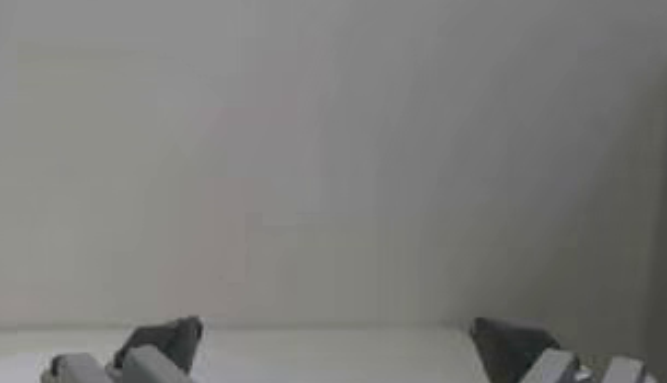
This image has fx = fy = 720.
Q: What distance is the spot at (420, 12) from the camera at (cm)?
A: 68.2 centimetres
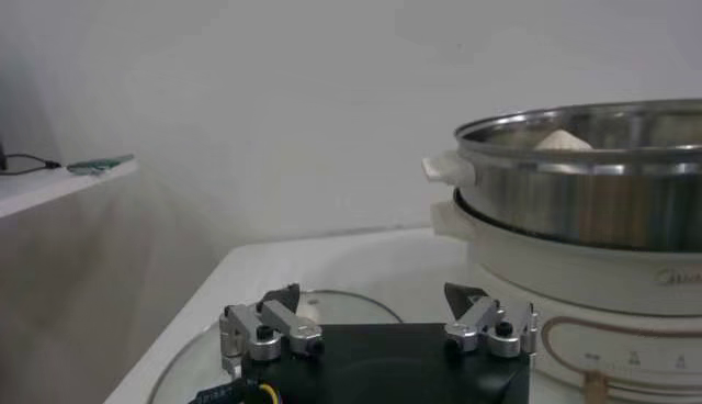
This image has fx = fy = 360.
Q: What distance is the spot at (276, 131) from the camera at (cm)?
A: 67.6 centimetres
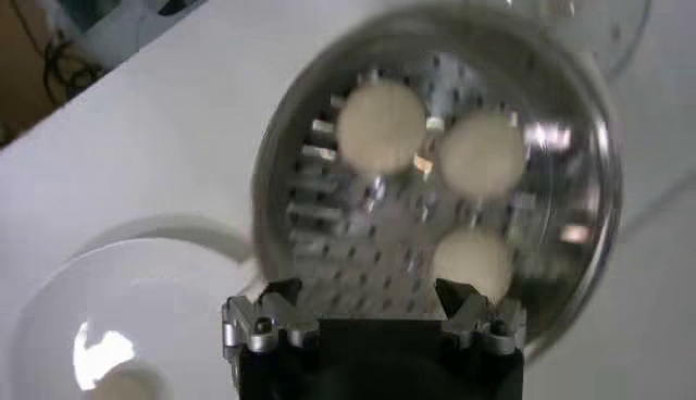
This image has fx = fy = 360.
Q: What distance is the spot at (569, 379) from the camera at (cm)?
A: 41.2 centimetres
